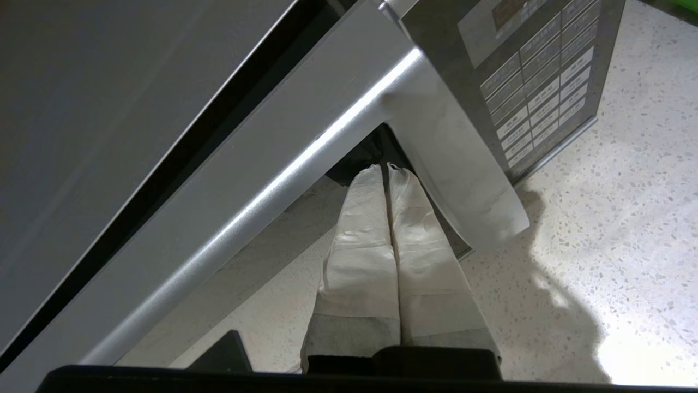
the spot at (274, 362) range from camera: 419 mm
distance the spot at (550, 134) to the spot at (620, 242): 117 mm
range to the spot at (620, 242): 283 mm
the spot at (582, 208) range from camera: 301 mm
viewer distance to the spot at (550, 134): 250 mm
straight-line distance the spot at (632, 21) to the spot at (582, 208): 176 mm
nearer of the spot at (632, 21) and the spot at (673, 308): the spot at (673, 308)
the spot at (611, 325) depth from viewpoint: 275 mm
